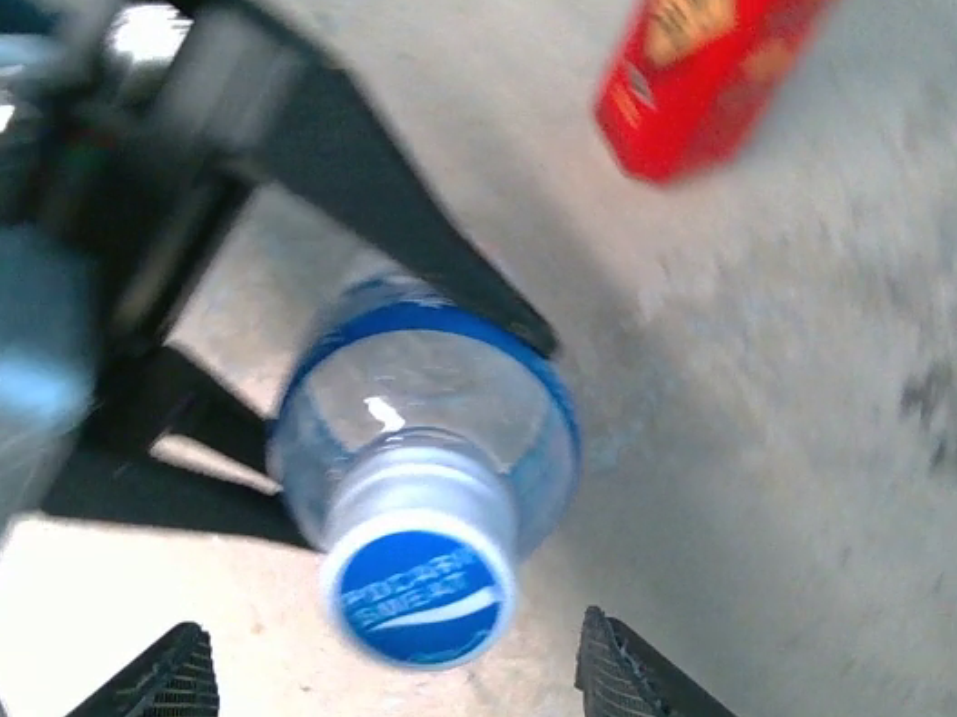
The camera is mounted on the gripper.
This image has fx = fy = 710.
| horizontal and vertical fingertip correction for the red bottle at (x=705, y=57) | Right 4.5 inches, then up 2.7 inches. |
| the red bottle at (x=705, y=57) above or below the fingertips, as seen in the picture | Above. |
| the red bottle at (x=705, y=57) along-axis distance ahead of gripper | 8.9 inches. |
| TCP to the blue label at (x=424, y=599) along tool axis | 0.4 inches. |
